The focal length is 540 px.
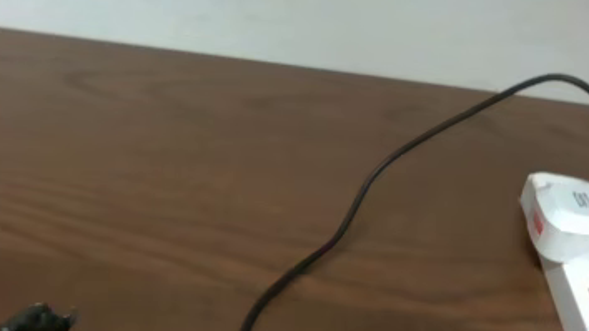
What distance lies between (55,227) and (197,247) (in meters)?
0.097

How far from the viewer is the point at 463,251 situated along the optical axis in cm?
36.6

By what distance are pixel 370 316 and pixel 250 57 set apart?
39.0 cm

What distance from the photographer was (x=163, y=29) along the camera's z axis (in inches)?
24.74

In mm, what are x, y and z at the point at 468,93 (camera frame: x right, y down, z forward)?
(191, -78, 582)

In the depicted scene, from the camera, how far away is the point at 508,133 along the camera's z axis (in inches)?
20.22

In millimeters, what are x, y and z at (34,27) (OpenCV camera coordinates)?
(-314, -167, 657)

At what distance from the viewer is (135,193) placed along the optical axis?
405mm

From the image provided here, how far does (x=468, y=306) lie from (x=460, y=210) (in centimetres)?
9.8

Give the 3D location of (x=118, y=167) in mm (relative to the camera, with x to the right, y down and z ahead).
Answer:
(-138, 1, 431)

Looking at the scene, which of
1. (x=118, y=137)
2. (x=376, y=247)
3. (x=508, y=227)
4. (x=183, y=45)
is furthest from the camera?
(x=183, y=45)

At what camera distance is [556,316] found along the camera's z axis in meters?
0.321

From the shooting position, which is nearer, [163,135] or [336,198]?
[336,198]

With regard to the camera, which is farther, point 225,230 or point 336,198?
point 336,198

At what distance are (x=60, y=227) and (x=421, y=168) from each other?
0.918ft

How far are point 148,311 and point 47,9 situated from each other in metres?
0.473

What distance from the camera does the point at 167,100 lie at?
532 millimetres

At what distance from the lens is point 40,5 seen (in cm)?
64.2

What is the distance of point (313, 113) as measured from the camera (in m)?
0.525

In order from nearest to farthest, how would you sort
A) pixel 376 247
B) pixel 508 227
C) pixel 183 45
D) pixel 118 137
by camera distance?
1. pixel 376 247
2. pixel 508 227
3. pixel 118 137
4. pixel 183 45

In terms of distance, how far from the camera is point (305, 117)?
0.518m

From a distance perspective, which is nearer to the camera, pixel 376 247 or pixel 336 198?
pixel 376 247

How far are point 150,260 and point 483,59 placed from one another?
1.371 ft
